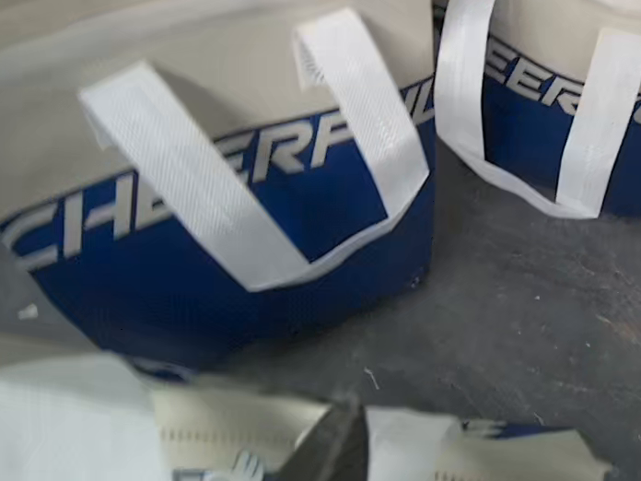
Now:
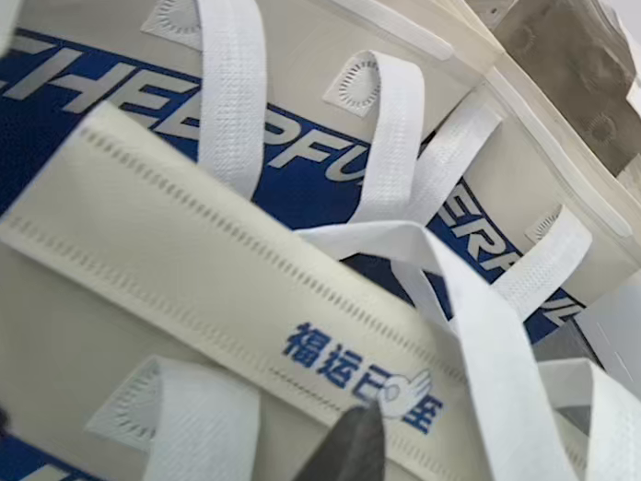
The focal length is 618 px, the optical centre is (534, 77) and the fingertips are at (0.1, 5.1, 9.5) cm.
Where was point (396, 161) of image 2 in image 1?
[377, 112]
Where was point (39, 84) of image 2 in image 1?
[78, 235]
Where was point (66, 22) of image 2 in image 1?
[48, 182]
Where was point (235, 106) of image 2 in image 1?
[188, 169]
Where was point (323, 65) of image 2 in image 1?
[278, 63]
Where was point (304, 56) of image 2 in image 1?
[253, 68]
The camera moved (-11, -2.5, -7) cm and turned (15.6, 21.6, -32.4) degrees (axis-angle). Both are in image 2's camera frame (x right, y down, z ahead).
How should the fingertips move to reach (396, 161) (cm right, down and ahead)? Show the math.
Match in image 1: (377, 112)
Lens distortion: small
With the camera's turn undone = (377, 112) rotated by (-15.6, -21.6, 32.4) degrees = (43, 114)
Parallax in x = 43 - 396 = -353 px
Pixels from centre = 43 - 534 = -491 px
Depth = (focal length * move right - pixels from centre * move ahead) / parallax = (618 * (-11) - (-491) * (-7)) / (-353) = (-6798 - 3437) / (-353) = -10235 / (-353) = 29.0 cm
Right of the camera: about -6.5 cm
Down from the camera: about 3.7 cm
Offset = (right, down, depth) - fingertips = (-6.5, 3.7, 29.0) - (0.1, 5.1, 9.5) = (-6.6, -1.4, 19.5) cm
Between the fingers? no
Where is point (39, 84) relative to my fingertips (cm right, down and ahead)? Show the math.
Match in image 1: (78, 235)
Lens distortion: small
With the camera's turn undone = (78, 235) rotated by (-15.6, -21.6, 32.4) degrees = (-598, 13)
Parallax in x = -598 - 39 = -637 px
Pixels from centre = -598 - 534 = -1132 px
Depth = (focal length * move right - pixels from centre * move ahead) / parallax = (618 * (-11) - (-1132) * (-7)) / (-637) = (-6798 - 7924) / (-637) = -14722 / (-637) = 23.1 cm
Right of the camera = (x - centre x) * depth / focal length = (39 - 534) * 23.1 / 618 = -18.5 cm
Down from the camera = (y - centre y) * depth / focal length = (84 - 77) * 23.1 / 618 = 0.3 cm
Offset = (right, down, depth) - fingertips = (-18.5, 0.3, 23.1) - (0.1, 5.1, 9.5) = (-18.6, -4.8, 13.6) cm
Between the fingers? no
